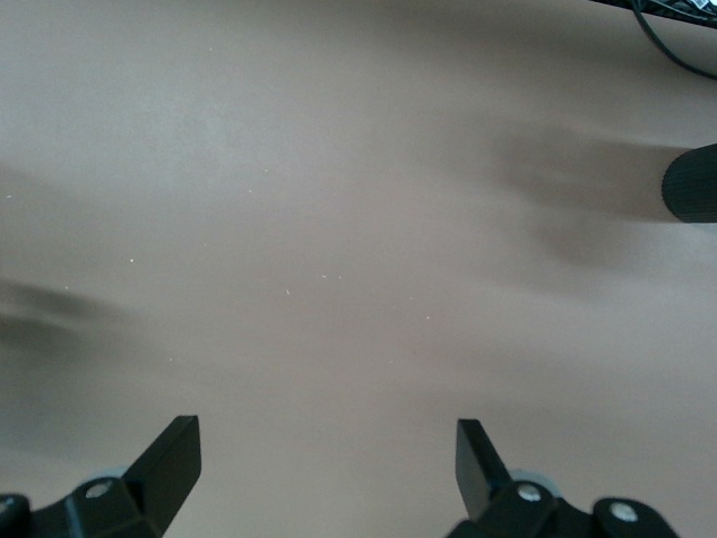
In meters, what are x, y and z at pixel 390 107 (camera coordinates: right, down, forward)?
(0.042, -0.211, 0.572)

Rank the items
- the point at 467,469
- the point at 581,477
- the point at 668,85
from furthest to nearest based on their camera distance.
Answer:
the point at 581,477, the point at 668,85, the point at 467,469

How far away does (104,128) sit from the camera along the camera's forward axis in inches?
23.24

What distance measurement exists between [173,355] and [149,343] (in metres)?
0.038

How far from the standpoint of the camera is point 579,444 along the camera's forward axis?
60.7 centimetres

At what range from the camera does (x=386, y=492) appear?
2.057 ft

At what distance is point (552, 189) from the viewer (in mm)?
573

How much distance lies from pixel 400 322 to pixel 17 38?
0.637m

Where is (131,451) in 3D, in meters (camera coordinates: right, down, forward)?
(-0.332, 0.268, 0.637)

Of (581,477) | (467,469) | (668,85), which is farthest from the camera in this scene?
(581,477)

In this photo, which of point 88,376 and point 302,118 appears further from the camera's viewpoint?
point 88,376

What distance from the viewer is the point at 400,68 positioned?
1.857 ft

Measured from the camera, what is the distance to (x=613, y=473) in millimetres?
609

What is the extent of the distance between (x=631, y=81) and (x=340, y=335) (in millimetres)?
503

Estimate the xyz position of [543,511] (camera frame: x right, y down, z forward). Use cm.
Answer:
(4.2, 5.5, 9.7)

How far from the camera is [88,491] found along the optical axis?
0.344ft

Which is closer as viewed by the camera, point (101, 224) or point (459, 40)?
point (459, 40)

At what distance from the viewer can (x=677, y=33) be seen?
1.794 ft

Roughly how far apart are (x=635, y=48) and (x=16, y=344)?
3.065 feet

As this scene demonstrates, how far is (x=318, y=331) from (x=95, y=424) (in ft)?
1.177

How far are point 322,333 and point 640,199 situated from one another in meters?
0.460

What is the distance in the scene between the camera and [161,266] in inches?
23.88

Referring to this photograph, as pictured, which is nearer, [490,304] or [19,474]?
[490,304]
